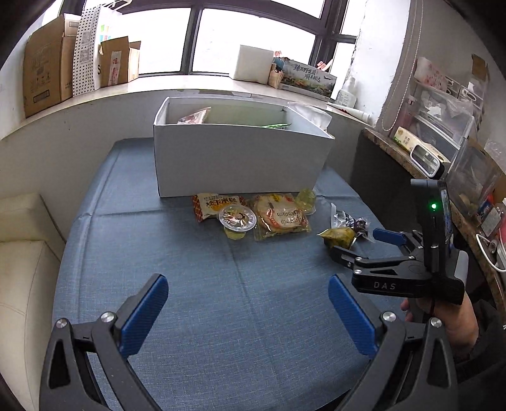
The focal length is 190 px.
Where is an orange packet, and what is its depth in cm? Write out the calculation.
Pixel: (210, 205)
Opposite edges: (193, 209), (239, 197)
Apparent size = √((239 - 193)² + (209 - 197)²) = 48 px
Physical size ≈ 7.3 cm
Depth = focal length × physical size / apparent size = 190 × 7.3 / 48 = 28.9 cm
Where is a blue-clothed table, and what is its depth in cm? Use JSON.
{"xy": [206, 284], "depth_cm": 20.5}
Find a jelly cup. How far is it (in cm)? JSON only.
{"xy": [237, 217], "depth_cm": 24.6}
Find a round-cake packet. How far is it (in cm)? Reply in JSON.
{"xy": [281, 217], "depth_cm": 28.0}
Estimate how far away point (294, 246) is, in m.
0.270
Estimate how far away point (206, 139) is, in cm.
24.1
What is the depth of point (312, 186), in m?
0.368
